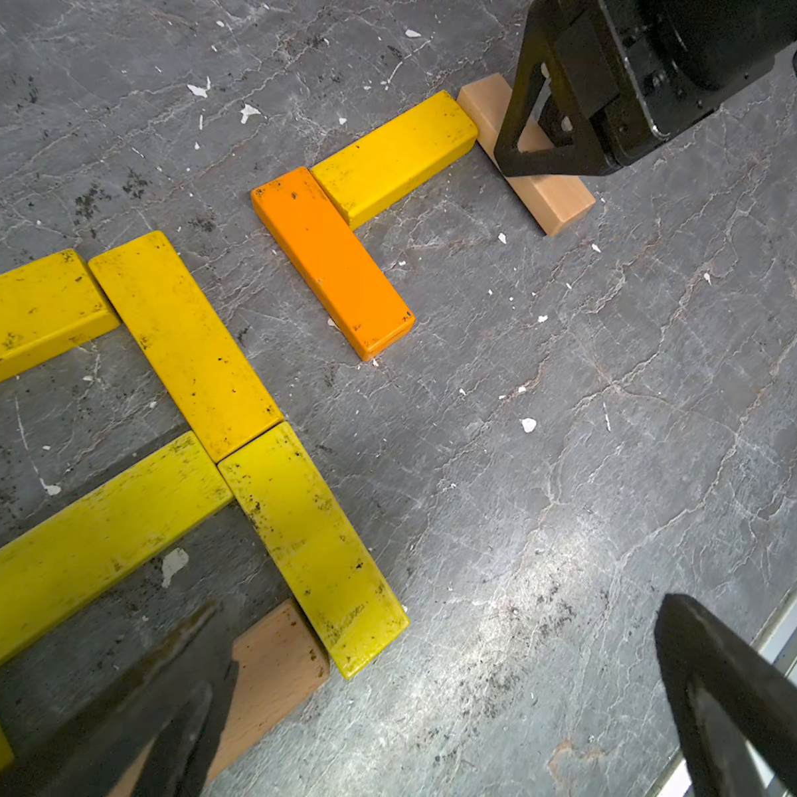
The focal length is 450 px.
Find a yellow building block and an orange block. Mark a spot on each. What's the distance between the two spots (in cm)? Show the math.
Yellow building block: at (381, 167), depth ~ 21.9 cm
Orange block: at (354, 291), depth ~ 20.0 cm
Gap in the image plane ~ 6.1 cm
Depth gap = 21.9 - 20.0 = 1.9 cm
Straight-line distance = sqrt(gap in the image plane**2 + depth gap**2) = sqrt(6.1**2 + 1.9**2) = 6.4 cm
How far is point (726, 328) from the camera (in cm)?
27.3
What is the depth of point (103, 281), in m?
0.173
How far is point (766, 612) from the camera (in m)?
0.230
